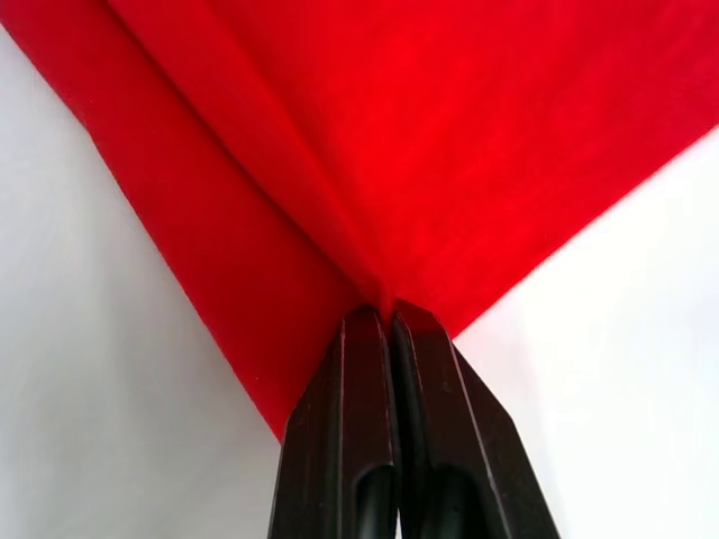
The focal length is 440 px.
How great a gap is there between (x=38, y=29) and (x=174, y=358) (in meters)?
0.079

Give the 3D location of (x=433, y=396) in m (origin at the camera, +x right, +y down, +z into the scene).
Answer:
(0.010, 0.018, 0.062)

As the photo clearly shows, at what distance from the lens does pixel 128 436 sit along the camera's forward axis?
0.316 ft

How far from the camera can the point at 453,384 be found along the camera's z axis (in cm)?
6.4

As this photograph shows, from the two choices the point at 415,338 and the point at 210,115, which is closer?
the point at 415,338

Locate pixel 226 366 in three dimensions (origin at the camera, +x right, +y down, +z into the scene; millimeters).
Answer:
(-29, 22, 97)

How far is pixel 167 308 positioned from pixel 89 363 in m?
0.022

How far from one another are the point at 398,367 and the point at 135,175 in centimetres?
7.2

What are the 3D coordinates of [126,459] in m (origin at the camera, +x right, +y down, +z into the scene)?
(-0.051, 0.043, 0.096)

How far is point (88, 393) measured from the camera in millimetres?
98

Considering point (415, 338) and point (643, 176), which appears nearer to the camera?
point (415, 338)

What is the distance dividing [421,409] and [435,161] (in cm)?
6.4

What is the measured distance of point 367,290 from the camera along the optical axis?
3.74 inches

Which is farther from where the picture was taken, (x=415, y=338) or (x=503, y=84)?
(x=503, y=84)

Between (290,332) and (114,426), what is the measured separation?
0.045 metres

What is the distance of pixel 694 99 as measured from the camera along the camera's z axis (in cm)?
12.5

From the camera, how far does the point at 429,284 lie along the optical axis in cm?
10.2

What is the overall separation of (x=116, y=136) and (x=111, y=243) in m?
0.024

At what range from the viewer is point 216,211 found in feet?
0.316

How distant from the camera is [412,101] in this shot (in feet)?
0.345

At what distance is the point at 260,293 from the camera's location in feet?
0.313
